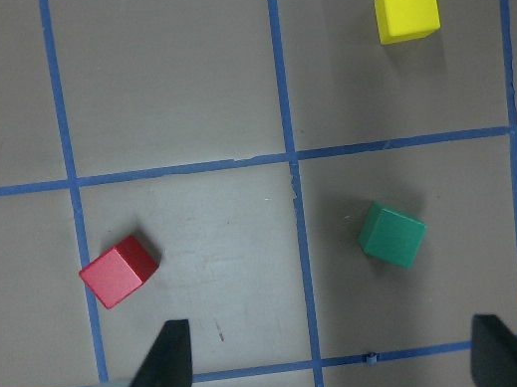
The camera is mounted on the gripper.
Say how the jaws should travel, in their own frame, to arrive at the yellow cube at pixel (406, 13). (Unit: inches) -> Right: 3.7 in, then up: 6.5 in, then forward: 11.8 in.
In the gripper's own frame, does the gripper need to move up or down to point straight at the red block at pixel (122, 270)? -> Down.
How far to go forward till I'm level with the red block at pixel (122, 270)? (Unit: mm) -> 289 mm.
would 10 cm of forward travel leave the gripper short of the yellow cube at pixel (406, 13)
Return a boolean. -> True
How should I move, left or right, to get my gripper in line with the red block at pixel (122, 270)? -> Left.
